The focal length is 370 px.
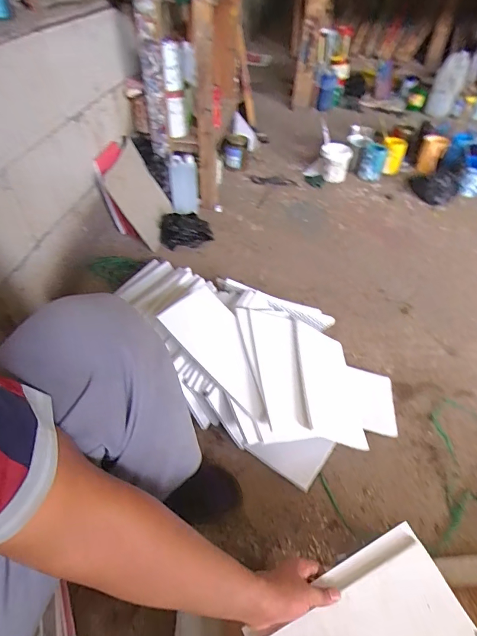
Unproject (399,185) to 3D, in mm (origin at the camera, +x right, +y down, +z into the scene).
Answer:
(667, -547, 1539)

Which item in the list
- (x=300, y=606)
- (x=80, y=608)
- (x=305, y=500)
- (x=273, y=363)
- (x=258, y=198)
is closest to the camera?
(x=300, y=606)

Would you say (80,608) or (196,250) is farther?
(196,250)

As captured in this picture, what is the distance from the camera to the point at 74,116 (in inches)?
38.97

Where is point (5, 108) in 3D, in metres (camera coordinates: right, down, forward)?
(-0.472, -0.423, 0.753)

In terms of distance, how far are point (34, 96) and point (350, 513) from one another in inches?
43.90

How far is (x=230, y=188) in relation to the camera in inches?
61.74

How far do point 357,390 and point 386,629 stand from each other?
0.464 metres

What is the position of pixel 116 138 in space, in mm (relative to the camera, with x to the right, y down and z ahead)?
(-396, -582, 1206)

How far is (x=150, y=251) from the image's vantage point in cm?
122.9

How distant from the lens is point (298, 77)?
198.2 centimetres

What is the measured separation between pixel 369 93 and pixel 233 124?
108.1 cm

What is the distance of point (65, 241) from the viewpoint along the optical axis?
1045mm

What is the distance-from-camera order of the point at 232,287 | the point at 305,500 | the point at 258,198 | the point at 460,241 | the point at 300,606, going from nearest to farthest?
the point at 300,606, the point at 305,500, the point at 232,287, the point at 460,241, the point at 258,198

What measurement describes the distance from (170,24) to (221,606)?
1516 millimetres

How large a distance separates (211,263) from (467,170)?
1115mm

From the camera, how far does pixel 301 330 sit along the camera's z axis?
90.2cm

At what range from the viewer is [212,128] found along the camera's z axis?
118.5 centimetres

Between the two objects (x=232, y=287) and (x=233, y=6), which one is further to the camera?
(x=233, y=6)

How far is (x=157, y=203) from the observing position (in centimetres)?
126.5

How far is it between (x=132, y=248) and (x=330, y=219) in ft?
2.402

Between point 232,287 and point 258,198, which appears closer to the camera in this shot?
point 232,287

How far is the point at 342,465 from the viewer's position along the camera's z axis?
795 mm
